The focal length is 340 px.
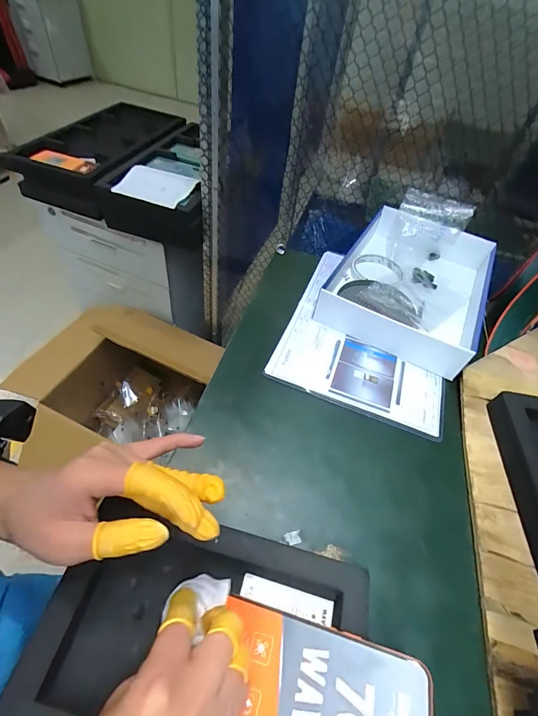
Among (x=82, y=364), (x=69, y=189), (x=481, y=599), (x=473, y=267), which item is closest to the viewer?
(x=481, y=599)

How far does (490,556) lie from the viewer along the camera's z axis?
29.6 centimetres

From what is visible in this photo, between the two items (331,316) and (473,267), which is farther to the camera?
(473,267)

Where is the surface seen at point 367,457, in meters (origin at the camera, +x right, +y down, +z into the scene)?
(0.100, 0.100, 0.342)

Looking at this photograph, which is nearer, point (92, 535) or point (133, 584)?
point (92, 535)

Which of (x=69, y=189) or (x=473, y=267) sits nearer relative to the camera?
(x=473, y=267)

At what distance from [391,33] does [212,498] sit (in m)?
0.577

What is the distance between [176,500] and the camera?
0.199m

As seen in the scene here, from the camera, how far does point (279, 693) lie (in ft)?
0.694

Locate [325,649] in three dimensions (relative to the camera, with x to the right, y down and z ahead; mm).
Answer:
(37, 193, 223)

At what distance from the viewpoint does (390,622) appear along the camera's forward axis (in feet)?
0.876

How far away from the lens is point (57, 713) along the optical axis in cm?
20.0

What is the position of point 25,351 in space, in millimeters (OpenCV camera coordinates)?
(-1121, -31, 1553)

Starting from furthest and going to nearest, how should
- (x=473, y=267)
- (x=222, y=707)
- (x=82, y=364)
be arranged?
(x=82, y=364)
(x=473, y=267)
(x=222, y=707)

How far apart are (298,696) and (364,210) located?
71.0cm

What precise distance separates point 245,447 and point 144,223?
2.287 ft

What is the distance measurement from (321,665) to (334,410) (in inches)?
8.49

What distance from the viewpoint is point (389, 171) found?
0.604m

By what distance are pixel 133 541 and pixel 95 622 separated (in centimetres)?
9.6

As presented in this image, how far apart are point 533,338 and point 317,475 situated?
38.5 centimetres

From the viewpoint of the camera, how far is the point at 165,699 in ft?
0.542

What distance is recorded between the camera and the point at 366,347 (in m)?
0.456

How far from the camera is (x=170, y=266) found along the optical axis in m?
0.898
